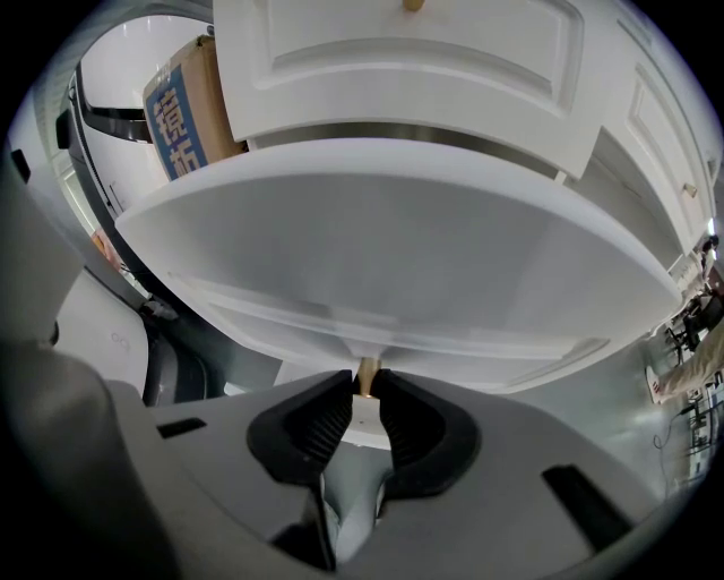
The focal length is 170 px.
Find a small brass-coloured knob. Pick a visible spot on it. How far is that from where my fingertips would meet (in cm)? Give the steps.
Where the fingertips would meet: pixel (354, 369), depth ~ 10.7 cm
Small brass-coloured knob: pixel (363, 375), depth ~ 10.7 cm
Forward = object depth - fingertip depth = 10.7 - 10.7 = 0.0 cm
Right of the fingertips ~ 0.6 cm
Down from the fingertips ~ 0.5 cm
Straight-line distance = sqrt(forward**2 + right**2 + down**2) = sqrt(0.0**2 + 0.6**2 + 0.5**2) = 0.8 cm
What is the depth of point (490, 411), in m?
0.052
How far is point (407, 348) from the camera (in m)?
0.101
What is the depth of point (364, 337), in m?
0.101
